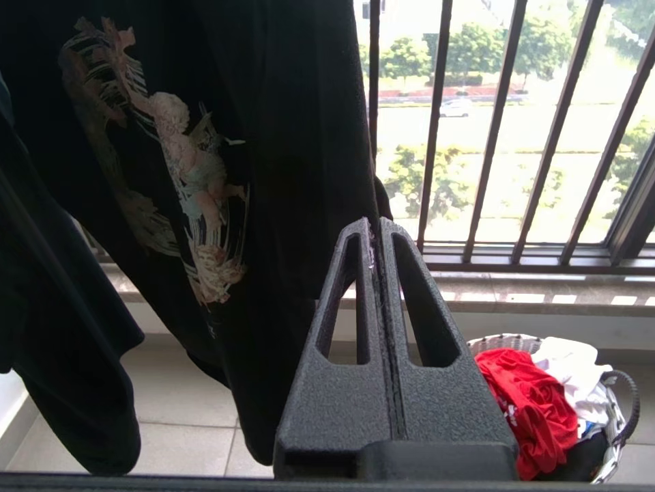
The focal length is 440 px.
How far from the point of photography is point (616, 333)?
117.3cm

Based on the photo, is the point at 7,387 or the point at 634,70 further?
the point at 7,387

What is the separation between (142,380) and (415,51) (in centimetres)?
115.0

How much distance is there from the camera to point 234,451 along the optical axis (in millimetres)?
1156

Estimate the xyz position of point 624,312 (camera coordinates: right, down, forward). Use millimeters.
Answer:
(741, 166, 1095)

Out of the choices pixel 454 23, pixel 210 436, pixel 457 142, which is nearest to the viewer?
pixel 454 23

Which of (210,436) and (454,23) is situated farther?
(210,436)

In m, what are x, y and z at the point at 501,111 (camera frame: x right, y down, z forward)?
(0.350, -0.271, 0.892)

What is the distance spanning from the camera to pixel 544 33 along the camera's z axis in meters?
0.799

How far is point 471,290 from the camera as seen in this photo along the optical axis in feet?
3.769

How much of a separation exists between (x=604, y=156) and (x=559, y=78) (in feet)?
0.688

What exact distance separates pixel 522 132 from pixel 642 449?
85.2 centimetres

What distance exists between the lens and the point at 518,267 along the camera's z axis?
44.67 inches

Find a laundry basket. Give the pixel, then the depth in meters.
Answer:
[613, 402], 0.832 meters

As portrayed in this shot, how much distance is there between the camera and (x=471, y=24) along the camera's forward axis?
2.626 feet

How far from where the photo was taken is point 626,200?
3.498 ft

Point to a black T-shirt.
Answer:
(183, 171)

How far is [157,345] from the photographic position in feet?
4.558

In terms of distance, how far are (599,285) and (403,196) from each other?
0.568 m
